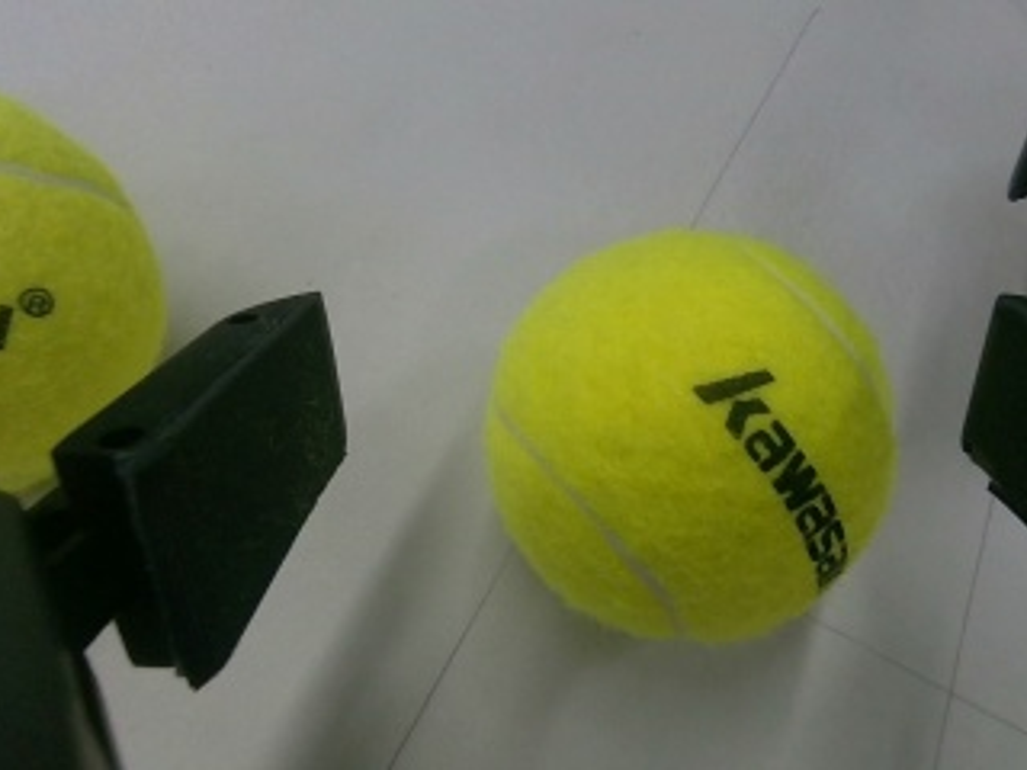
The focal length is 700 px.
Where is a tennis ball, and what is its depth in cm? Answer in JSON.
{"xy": [691, 425], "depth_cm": 8.7}
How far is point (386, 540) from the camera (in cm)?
13.4
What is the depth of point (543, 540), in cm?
10.0
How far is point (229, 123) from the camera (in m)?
0.170
